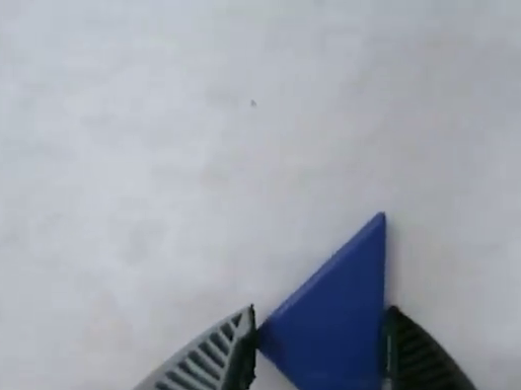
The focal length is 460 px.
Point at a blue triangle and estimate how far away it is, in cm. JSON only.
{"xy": [320, 338], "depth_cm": 11.6}
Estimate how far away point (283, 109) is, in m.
0.115
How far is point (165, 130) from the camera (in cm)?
11.9
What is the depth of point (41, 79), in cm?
12.0
